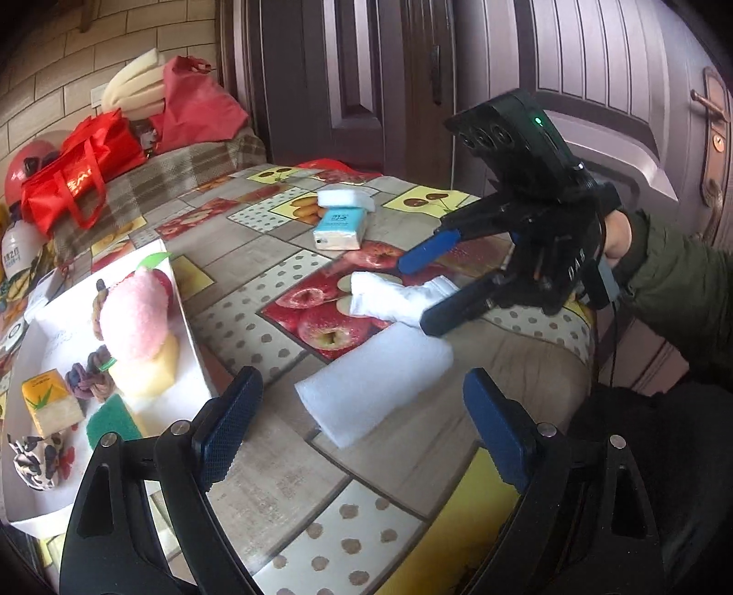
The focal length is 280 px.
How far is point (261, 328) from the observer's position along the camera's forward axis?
0.235 m

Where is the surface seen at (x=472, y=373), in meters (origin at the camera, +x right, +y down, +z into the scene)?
(0.044, 0.029, 0.103)

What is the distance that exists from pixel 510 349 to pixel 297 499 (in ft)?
0.614

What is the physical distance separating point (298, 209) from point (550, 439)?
456mm

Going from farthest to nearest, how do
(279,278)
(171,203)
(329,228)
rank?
(171,203)
(329,228)
(279,278)

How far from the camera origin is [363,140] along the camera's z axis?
0.806m

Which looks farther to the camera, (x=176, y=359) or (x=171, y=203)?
(x=171, y=203)

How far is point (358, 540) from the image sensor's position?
10.8 centimetres

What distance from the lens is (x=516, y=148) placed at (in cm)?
12.3

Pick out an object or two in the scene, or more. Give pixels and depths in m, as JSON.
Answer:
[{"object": "foam sheet", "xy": [376, 385], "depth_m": 0.156}]

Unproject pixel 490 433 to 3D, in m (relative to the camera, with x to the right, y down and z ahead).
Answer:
(0.044, 0.046, 0.081)

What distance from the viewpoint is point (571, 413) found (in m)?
0.149

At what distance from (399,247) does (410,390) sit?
0.203 meters

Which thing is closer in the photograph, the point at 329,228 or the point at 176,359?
the point at 176,359

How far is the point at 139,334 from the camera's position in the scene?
5.96 inches

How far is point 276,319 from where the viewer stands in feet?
0.799

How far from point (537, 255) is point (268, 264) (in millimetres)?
276

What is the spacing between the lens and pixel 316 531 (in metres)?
0.112
